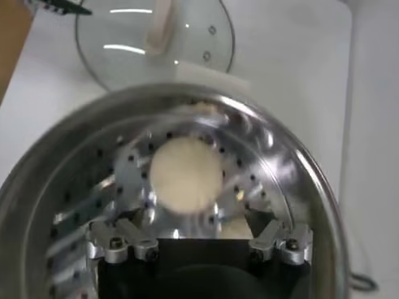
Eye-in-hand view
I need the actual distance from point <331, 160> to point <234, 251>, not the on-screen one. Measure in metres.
0.418 metres
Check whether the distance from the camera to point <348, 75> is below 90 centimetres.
yep
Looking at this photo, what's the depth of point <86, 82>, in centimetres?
43.1 centimetres
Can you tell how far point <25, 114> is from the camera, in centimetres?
40.4 centimetres
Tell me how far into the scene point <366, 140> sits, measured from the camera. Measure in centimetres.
47.6 centimetres
